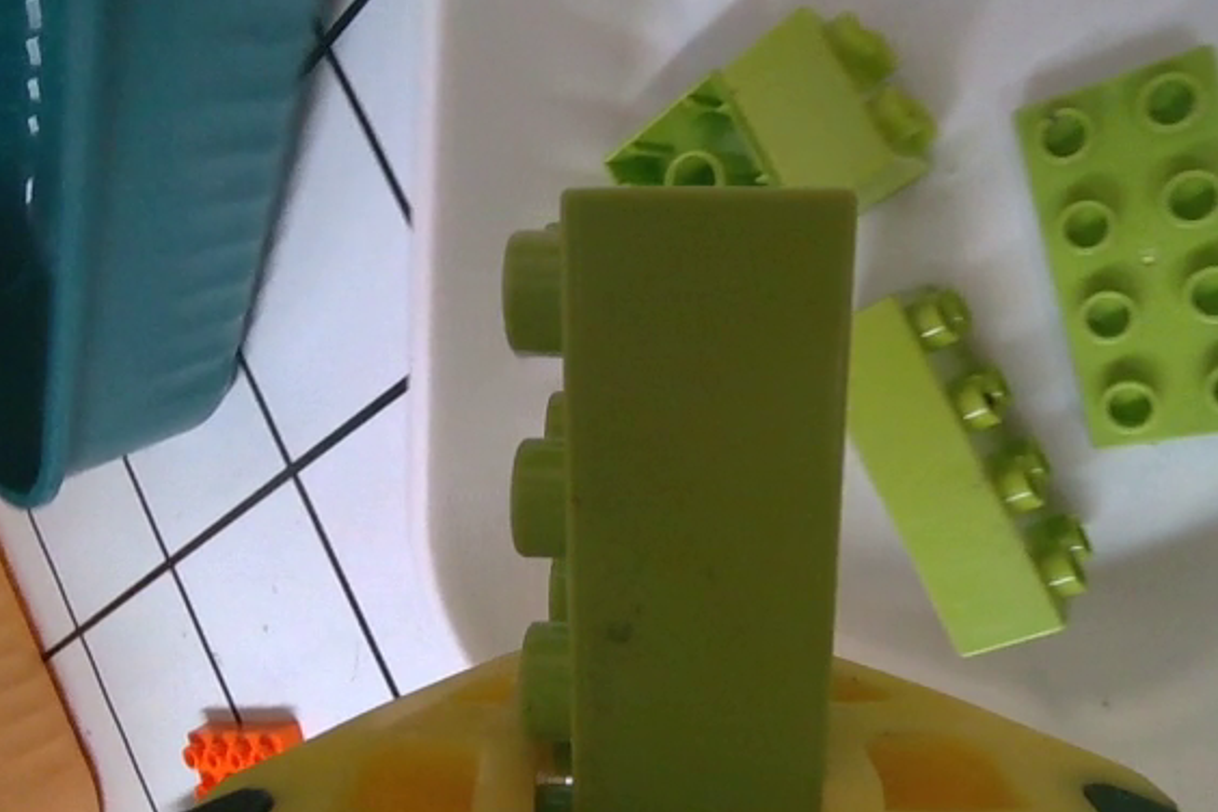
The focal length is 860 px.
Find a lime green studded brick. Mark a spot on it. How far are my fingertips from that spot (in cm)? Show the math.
Where the fingertips would meet: at (670, 699), depth ≈ 9.3 cm
Lime green studded brick: at (1134, 158), depth ≈ 14.6 cm
Ahead = object depth - fingertip depth = 14.6 - 9.3 = 5.3 cm
Right of the fingertips ≈ 8.1 cm
Down from the fingertips ≈ -7.3 cm
Total distance = √(ahead² + right² + down²) = √(5.3² + 8.1² + (-7.3)²) = 12.1 cm
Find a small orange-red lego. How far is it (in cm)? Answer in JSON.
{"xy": [217, 752], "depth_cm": 33.1}
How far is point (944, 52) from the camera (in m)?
0.169
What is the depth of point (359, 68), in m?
0.249
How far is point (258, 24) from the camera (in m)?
0.205
